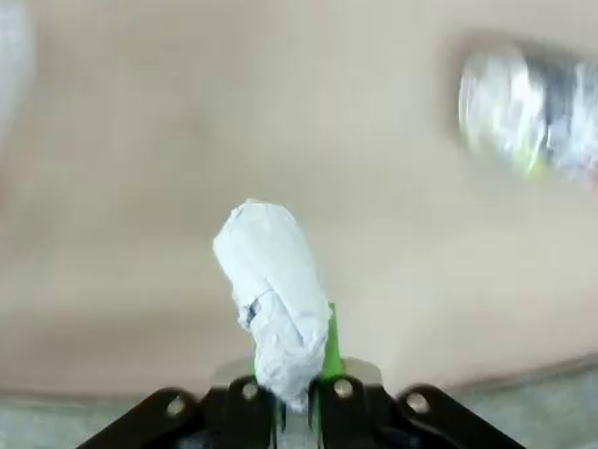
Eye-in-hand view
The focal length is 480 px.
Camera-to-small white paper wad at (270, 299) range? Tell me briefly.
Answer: That's 12 cm.
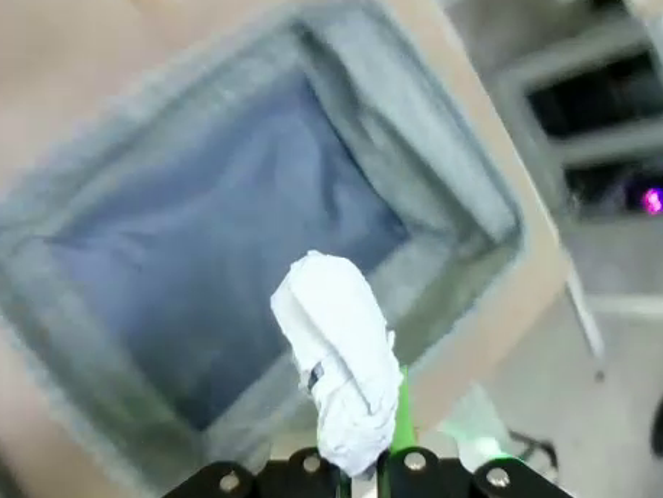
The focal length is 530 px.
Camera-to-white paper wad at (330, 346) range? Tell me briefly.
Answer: That's 11 cm.
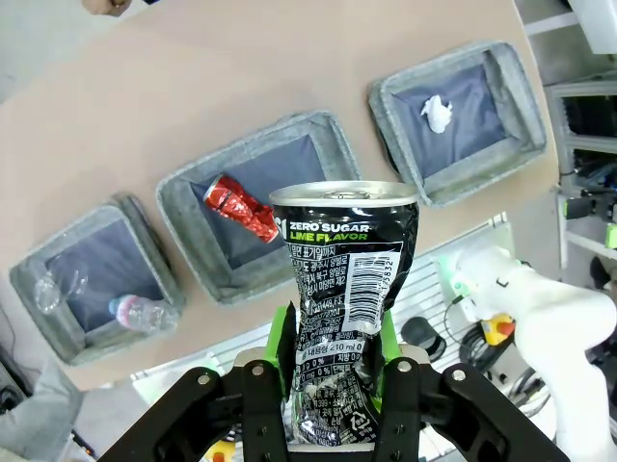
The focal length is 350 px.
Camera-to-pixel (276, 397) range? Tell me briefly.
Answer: That's 10 cm.
